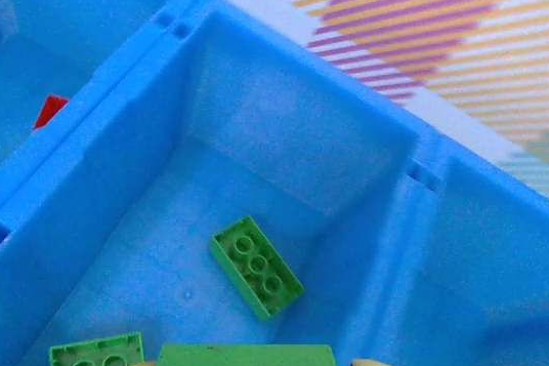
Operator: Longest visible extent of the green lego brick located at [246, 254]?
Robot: 6.3 cm
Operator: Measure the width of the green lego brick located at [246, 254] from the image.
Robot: 3.4 cm
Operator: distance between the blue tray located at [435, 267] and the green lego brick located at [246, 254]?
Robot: 14.6 cm
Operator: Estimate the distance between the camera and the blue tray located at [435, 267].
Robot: 29.7 cm
